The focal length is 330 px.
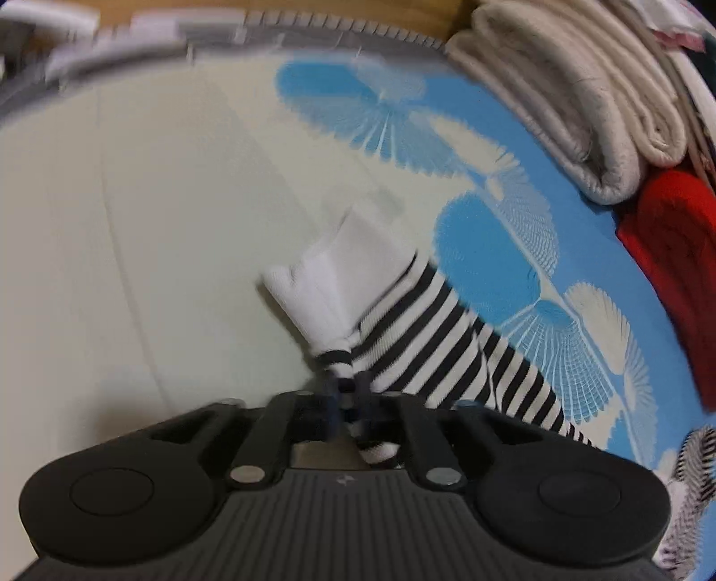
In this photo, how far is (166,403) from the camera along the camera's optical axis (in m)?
0.161

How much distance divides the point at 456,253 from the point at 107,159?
0.335 m

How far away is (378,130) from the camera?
357 mm

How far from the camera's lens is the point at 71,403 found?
137mm

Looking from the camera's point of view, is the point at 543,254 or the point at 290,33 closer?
the point at 543,254

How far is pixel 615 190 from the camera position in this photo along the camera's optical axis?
0.459 m

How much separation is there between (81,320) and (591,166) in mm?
780

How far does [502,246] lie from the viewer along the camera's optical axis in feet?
1.057

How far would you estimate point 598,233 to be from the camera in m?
0.454

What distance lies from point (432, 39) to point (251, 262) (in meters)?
0.783

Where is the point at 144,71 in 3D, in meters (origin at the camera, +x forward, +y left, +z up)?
(0.304, 0.272, 0.302)

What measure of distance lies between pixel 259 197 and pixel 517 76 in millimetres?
659

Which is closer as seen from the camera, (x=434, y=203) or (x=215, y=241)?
(x=215, y=241)

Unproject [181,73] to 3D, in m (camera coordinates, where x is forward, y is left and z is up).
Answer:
(0.317, 0.215, 0.289)

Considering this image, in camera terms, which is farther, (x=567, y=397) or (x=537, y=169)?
(x=537, y=169)

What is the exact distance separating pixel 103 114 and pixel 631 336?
0.735 meters

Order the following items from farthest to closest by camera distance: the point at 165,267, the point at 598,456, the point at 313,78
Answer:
the point at 313,78 > the point at 165,267 > the point at 598,456

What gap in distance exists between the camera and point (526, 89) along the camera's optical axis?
53.4 centimetres

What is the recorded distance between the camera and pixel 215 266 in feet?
0.693

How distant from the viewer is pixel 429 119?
41.6 centimetres

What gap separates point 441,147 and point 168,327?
36.8 centimetres

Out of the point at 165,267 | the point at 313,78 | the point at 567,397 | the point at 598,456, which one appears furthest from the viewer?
the point at 313,78

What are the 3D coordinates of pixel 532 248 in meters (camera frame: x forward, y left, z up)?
(0.343, -0.214, 0.058)
